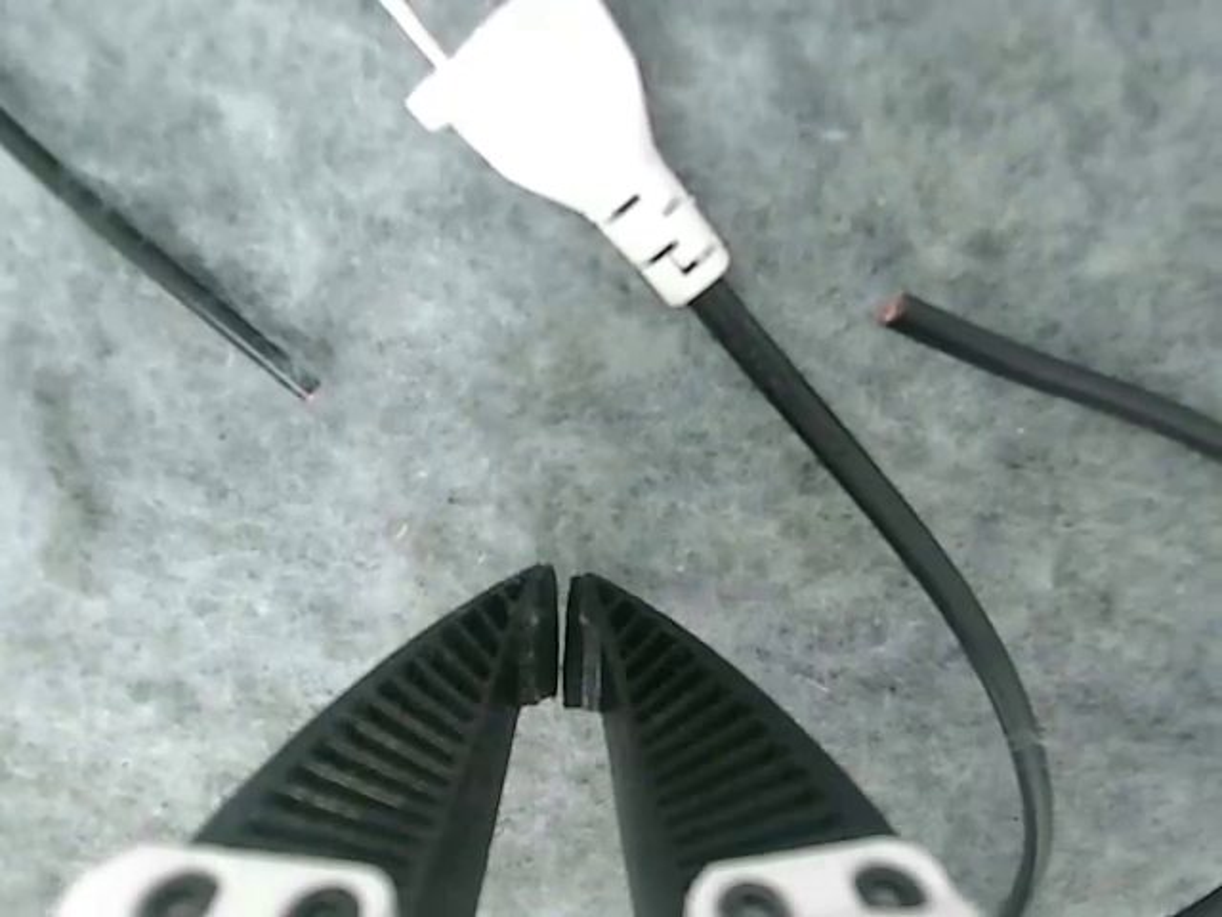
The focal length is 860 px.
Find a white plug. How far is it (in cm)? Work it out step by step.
Position in the image: (541, 90)
Opposite edges: (517, 184), (623, 39)
Size in pixels = √((623 − 517)² + (184 − 39)²) = 180 px
Actual size ≈ 1.9 cm
Depth = focal length × actual size ÷ size in pixels = 860 × 1.9 ÷ 180 = 9.1 cm
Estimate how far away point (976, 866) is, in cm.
14.2
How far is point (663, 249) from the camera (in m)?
0.103
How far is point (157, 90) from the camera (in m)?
0.102
